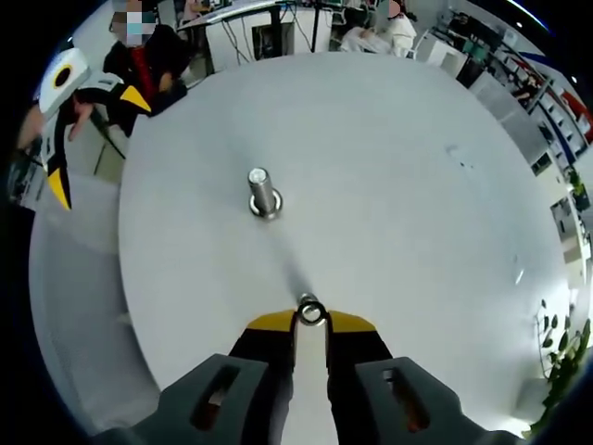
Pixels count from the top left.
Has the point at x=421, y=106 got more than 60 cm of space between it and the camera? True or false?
false
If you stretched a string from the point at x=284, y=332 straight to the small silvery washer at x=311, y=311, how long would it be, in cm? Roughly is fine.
4 cm
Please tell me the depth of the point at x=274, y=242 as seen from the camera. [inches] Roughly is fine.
8 in
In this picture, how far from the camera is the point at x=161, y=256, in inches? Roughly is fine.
8 in
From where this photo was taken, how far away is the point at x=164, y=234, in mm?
202 mm
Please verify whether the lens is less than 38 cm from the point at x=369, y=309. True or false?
true
